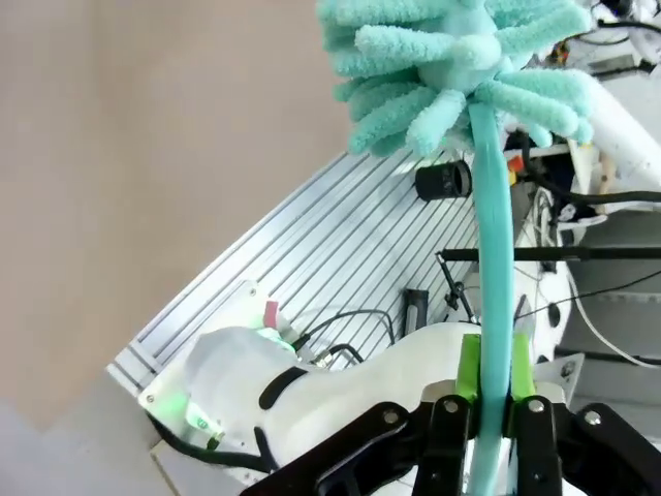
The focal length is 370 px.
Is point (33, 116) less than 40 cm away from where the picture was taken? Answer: Yes
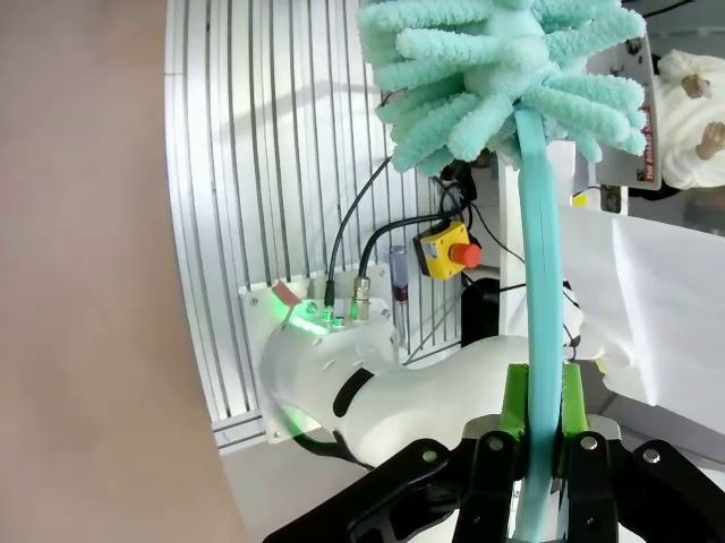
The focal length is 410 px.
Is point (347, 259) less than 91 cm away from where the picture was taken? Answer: Yes
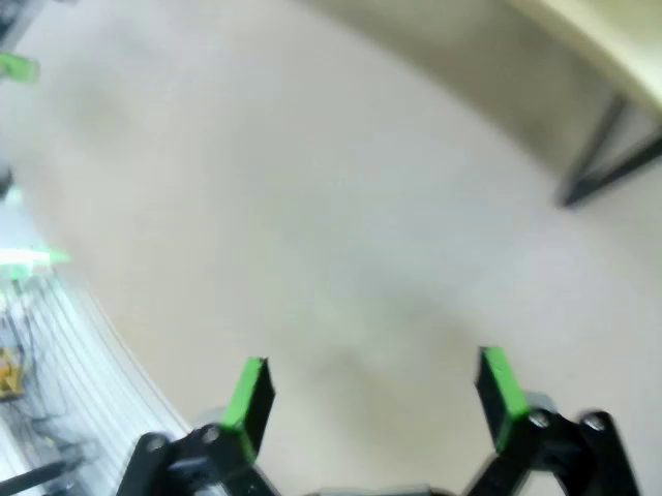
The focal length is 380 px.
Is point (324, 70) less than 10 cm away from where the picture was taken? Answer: No
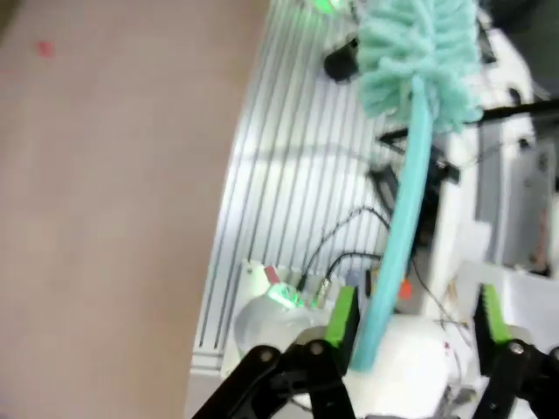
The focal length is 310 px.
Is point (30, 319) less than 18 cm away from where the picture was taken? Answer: No
